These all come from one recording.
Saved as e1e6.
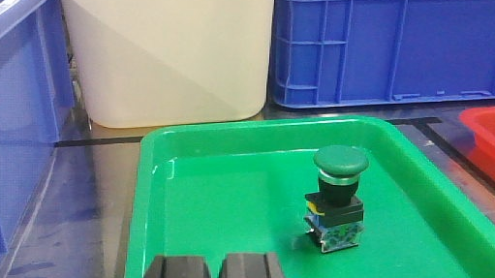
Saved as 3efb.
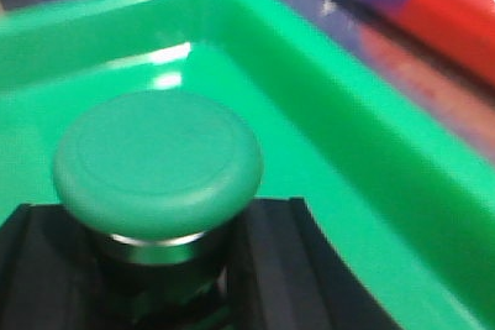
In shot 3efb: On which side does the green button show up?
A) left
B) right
A) left
